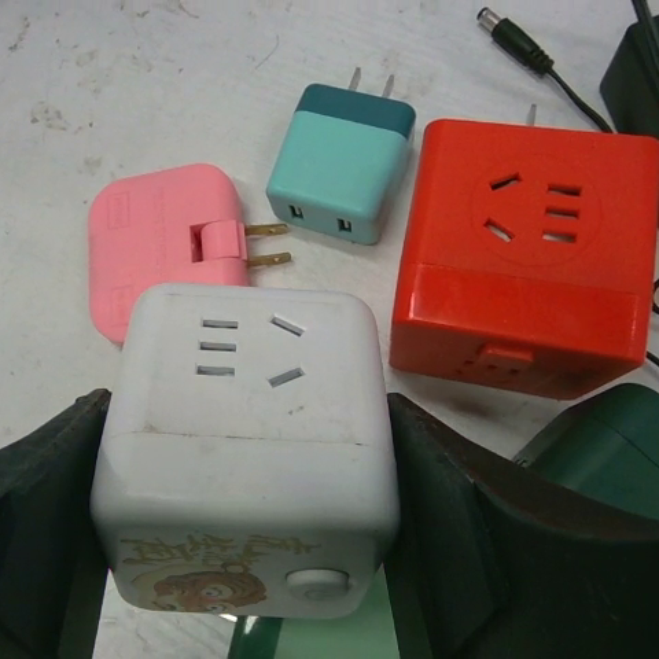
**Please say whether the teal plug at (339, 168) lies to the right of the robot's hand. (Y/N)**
Y

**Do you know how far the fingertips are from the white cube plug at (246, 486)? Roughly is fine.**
roughly 5 cm

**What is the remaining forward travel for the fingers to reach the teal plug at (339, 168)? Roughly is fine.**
roughly 9 cm

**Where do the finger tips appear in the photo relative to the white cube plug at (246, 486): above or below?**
above

